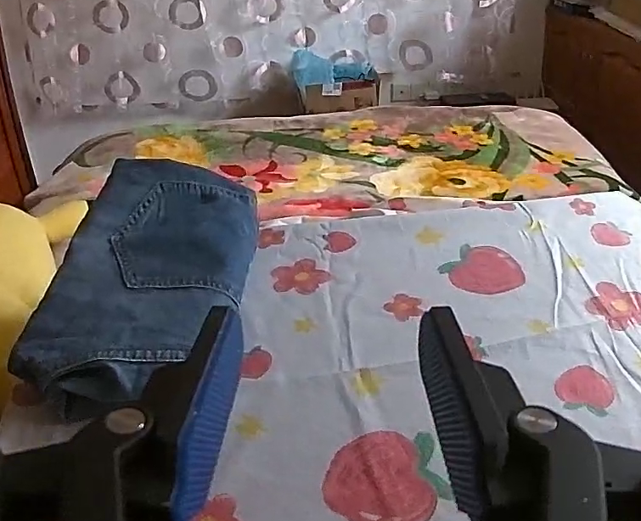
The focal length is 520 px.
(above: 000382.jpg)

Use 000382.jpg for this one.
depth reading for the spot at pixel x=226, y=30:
1.9 m
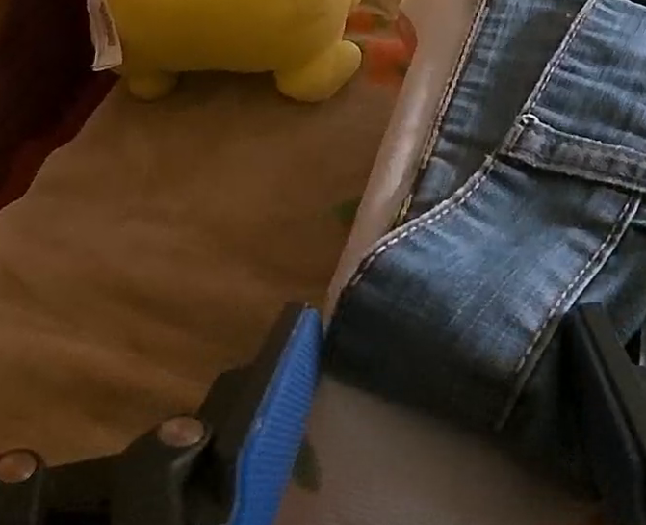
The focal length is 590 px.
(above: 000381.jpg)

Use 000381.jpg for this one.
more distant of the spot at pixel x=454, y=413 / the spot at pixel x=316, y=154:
the spot at pixel x=316, y=154
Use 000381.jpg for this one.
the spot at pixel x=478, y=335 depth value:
0.1 m
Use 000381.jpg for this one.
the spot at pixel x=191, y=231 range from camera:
0.4 m
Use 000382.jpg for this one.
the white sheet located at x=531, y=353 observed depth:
0.4 m
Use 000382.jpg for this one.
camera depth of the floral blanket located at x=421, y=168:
1.2 m
